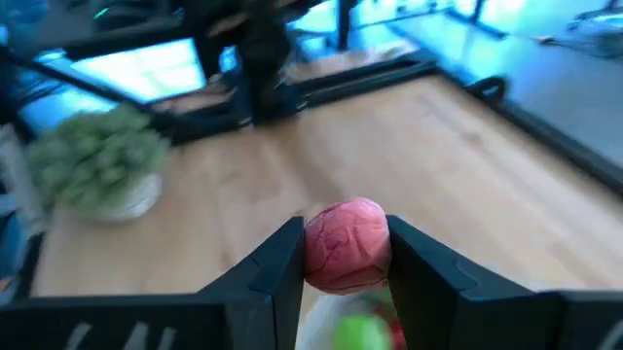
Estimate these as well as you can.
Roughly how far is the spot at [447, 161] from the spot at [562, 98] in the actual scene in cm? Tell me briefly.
I get 219.7 cm.
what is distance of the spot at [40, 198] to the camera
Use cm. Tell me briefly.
45.5 cm.
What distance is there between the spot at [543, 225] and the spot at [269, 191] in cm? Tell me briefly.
Around 36.5 cm.
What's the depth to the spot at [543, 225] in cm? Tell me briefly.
About 39.8 cm from the camera.
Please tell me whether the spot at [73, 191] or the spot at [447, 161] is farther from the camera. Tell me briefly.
That's the spot at [447, 161].
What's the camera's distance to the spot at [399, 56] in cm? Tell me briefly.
Maybe 70.0 cm.
